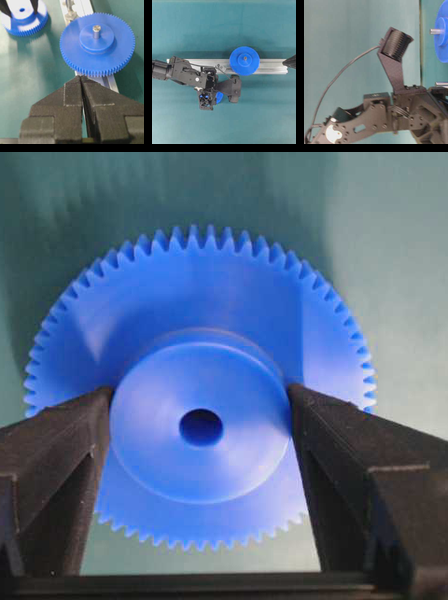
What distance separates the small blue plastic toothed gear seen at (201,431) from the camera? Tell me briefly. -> Roughly 16.8 cm.
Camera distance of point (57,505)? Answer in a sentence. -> It's roughly 13.5 cm from the lens.
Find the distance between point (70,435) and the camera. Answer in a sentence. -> I'd say 13.1 cm.
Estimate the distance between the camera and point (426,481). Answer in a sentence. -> The depth is 9.4 cm.
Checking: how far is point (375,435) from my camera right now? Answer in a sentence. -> It's roughly 11.6 cm from the lens.
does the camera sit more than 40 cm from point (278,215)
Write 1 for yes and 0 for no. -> 0
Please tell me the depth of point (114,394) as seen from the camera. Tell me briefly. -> Maybe 16.5 cm.
